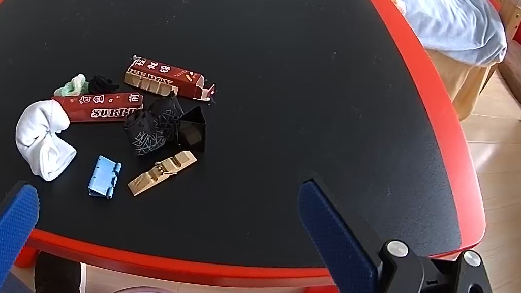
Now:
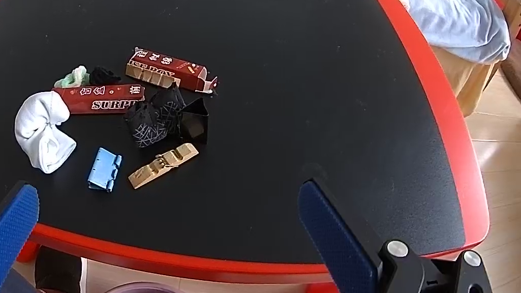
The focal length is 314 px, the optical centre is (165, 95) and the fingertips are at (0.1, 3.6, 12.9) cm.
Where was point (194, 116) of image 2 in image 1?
[192, 124]
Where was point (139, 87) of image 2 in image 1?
[137, 96]
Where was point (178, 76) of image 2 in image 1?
[176, 84]
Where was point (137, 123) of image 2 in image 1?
[136, 132]
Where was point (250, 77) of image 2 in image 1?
[247, 85]
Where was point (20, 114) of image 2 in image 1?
[21, 122]
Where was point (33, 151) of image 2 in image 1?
[34, 159]
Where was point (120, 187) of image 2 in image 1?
[119, 194]
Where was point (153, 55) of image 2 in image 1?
[151, 63]
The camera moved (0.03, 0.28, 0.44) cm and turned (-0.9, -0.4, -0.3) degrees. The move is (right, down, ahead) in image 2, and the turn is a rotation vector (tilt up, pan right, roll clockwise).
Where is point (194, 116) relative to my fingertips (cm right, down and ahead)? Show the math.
In image 1: (192, 124)
Lens distortion: small
With the camera's turn undone = (192, 124) rotated by (0.9, 0.4, 0.3) degrees = (194, 119)
Parallax in y = 119 − 116 = 3 px, too small to triangulate
Depth by eye ≈ 25.0 cm
Right of the camera = (x − centre x) × depth ÷ focal length = (194 − 165) × 25.0 ÷ 314 = 2.3 cm
Down from the camera = (y − centre y) × depth ÷ focal length = (116 − 95) × 25.0 ÷ 314 = 1.7 cm
Offset = (right, down, depth) − fingertips = (2.3, 1.7, 25.0) − (0.1, 3.6, 12.9) = (2.2, -1.9, 12.1) cm
Between the fingers? no
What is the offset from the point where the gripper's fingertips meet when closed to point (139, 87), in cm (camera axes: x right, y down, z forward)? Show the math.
In image 1: (137, 96)
Lens distortion: small
With the camera's turn undone = (137, 96) rotated by (0.9, 0.4, 0.3) degrees = (139, 91)
Parallax in y = 91 − 87 = 4 px, too small to triangulate
Depth by eye ≈ 29.2 cm
Right of the camera = (x − centre x) × depth ÷ focal length = (139 − 165) × 29.2 ÷ 314 = -2.4 cm
Down from the camera = (y − centre y) × depth ÷ focal length = (87 − 95) × 29.2 ÷ 314 = -0.7 cm
Offset = (right, down, depth) − fingertips = (-2.4, -0.7, 29.2) − (0.1, 3.6, 12.9) = (-2.5, -4.3, 16.3) cm
Between the fingers? no
